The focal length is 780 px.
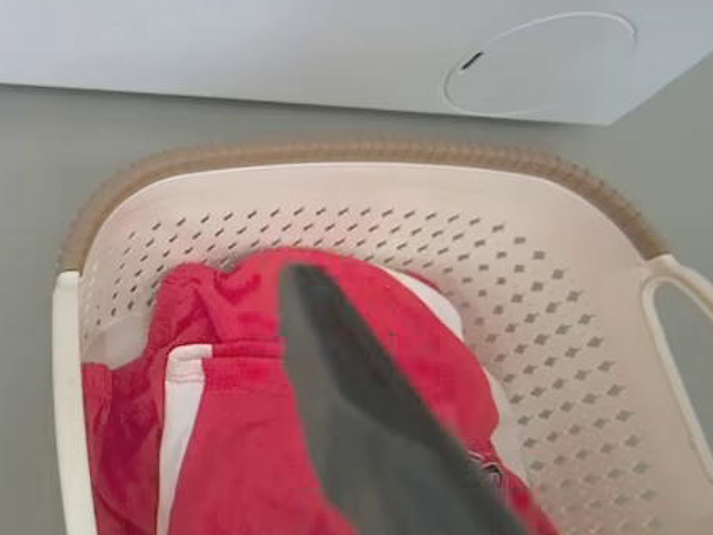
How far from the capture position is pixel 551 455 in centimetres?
47.3

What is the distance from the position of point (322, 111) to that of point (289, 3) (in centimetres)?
12.4

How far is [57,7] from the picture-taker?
0.365 metres

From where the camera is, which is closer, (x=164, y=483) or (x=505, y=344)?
(x=164, y=483)

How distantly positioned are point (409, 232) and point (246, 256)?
88 mm

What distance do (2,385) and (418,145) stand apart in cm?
24.3

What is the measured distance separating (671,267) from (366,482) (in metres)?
0.360

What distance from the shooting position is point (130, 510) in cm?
36.5

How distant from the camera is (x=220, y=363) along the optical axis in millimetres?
373

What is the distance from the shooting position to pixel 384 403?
0.084 m

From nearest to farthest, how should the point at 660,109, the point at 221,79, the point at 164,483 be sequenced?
the point at 164,483
the point at 221,79
the point at 660,109

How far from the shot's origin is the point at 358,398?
0.277 feet

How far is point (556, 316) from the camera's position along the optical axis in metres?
0.466

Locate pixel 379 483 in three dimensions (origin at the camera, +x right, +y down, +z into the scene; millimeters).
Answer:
(2, 21, 81)

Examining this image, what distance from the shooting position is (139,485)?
0.371 m

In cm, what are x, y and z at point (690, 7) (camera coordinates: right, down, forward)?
(18.4, -14.9, 48.1)

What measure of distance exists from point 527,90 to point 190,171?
29.3 centimetres

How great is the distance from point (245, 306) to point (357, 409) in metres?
0.300

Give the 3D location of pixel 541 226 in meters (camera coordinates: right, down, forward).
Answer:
(0.092, -0.023, 0.439)

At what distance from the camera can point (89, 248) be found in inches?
11.82

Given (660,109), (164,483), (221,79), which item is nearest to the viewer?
(164,483)

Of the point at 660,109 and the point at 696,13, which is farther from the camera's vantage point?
the point at 660,109
